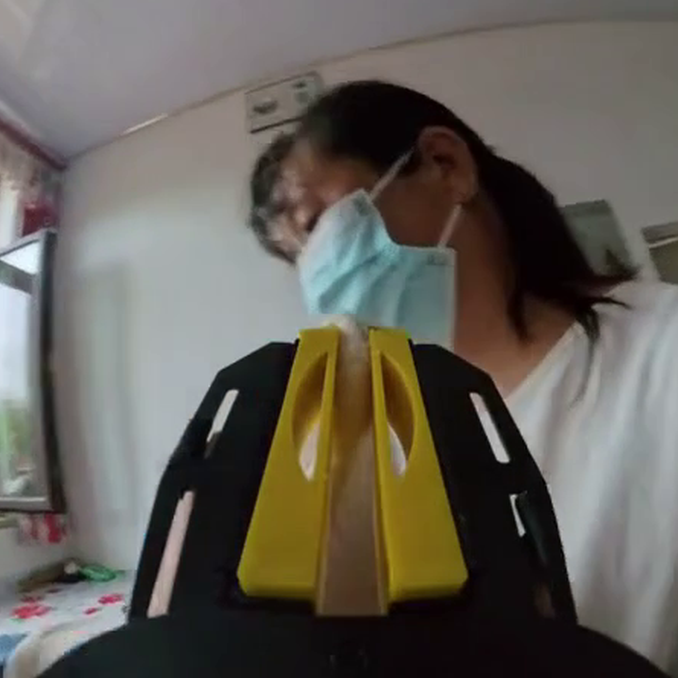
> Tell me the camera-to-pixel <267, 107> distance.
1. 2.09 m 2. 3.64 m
1
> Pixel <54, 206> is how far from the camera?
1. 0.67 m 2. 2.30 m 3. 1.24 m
2
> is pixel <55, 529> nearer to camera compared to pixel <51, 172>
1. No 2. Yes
2
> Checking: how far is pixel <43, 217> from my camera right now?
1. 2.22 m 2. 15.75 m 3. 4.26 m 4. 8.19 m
1
